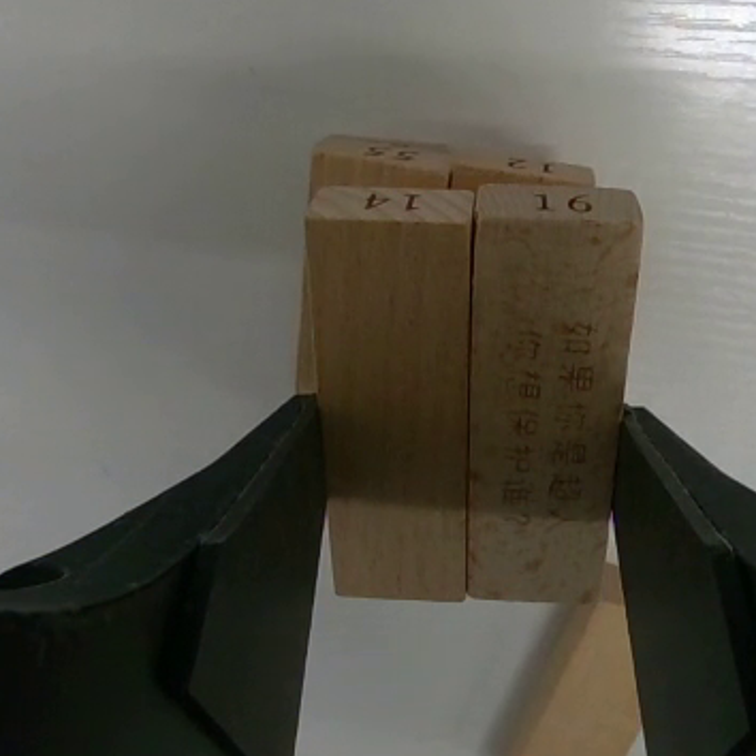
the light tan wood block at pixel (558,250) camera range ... 12 centimeters.
